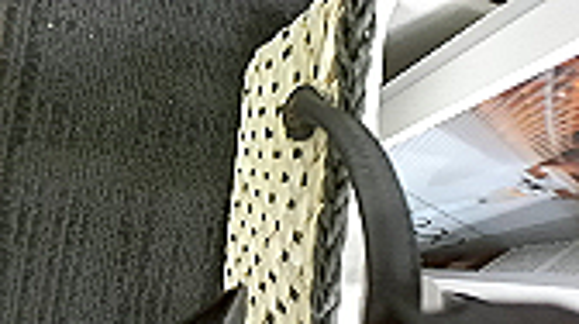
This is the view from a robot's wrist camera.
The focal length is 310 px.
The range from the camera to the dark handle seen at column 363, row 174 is 9.5 cm.
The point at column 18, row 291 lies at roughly 22.4 cm from the camera.
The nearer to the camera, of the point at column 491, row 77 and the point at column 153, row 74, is the point at column 491, row 77.
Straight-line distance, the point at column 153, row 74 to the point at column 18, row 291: 19.1 cm.
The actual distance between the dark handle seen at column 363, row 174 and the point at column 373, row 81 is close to 5.5 cm.
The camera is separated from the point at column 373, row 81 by 13.1 cm.
